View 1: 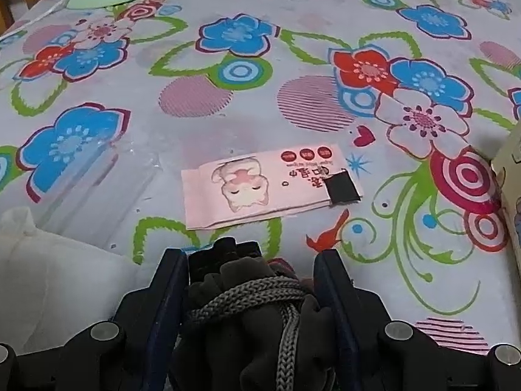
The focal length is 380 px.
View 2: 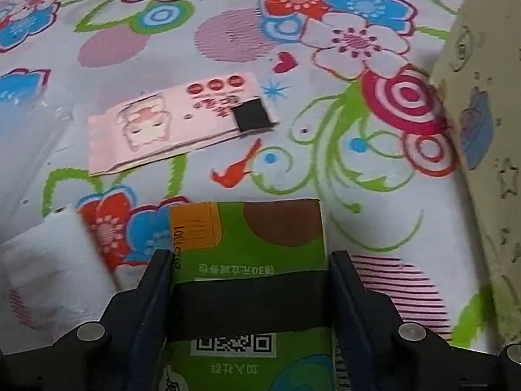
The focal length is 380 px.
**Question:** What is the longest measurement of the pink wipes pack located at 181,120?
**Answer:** about 91 millimetres

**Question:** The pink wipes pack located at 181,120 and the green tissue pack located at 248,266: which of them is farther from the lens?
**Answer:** the pink wipes pack

